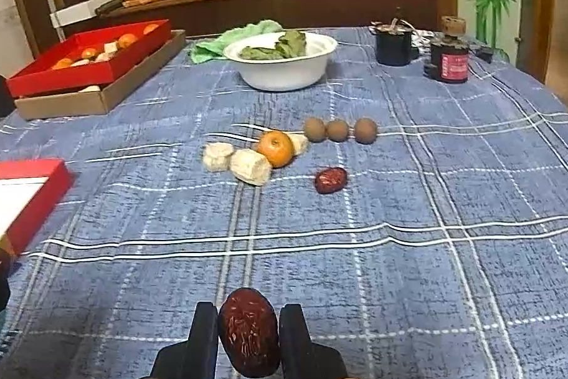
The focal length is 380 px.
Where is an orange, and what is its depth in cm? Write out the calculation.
Location: (273, 146)
Endpoints: (263, 134), (290, 161)
Size in pixels = √((290 − 263)² + (161 − 134)²) = 38 px
Real size ≈ 3.4 cm
Distance from the camera = focal length × real size / size in pixels = 380 × 3.4 / 38 = 34.0 cm
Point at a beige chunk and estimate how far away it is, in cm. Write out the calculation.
Location: (249, 166)
Endpoints: (231, 157), (269, 176)
Size in pixels = √((269 − 231)² + (176 − 157)²) = 42 px
Real size ≈ 3.6 cm
Distance from the camera = focal length × real size / size in pixels = 380 × 3.6 / 42 = 32.6 cm
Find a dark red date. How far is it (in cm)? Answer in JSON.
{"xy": [249, 326], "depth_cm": 11.4}
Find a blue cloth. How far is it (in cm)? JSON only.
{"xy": [484, 264], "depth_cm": 21.8}
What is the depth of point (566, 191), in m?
0.245
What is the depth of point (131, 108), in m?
0.508
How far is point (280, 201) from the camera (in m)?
0.302
